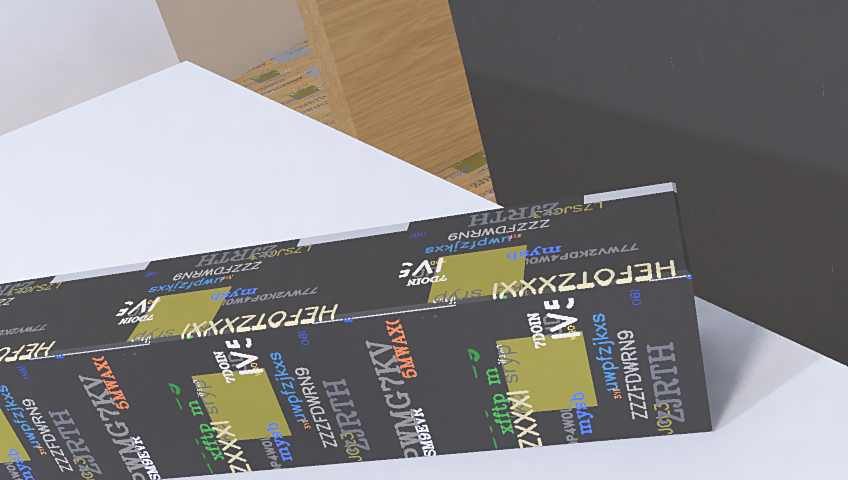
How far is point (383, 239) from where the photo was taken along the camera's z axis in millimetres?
228

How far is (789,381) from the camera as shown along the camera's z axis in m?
0.213

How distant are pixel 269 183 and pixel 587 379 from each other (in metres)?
0.216

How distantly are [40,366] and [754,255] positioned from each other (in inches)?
16.31

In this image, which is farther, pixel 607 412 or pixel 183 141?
pixel 183 141

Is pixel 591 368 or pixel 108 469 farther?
pixel 108 469

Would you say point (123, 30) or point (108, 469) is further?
point (123, 30)

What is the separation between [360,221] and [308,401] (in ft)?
0.418

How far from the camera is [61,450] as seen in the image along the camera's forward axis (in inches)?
9.34

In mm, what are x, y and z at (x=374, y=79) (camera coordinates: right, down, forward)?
(-114, -369, 2184)

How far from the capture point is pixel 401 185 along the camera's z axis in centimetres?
35.4

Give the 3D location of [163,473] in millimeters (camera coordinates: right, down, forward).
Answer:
(-65, 58, 236)

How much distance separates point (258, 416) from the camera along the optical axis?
0.222m

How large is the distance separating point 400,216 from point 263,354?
0.128m

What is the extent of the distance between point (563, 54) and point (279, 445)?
428mm

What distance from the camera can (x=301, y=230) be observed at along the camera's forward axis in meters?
0.342

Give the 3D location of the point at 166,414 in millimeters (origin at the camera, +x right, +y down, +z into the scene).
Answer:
(-61, 41, 226)

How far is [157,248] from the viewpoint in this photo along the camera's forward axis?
0.360 metres

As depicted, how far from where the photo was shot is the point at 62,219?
1.348 feet

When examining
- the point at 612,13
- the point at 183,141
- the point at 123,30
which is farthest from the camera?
the point at 123,30

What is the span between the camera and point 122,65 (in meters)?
0.643

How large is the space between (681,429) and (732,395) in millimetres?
17

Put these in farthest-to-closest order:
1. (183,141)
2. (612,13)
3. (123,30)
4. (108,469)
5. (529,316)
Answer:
(123,30), (612,13), (183,141), (108,469), (529,316)
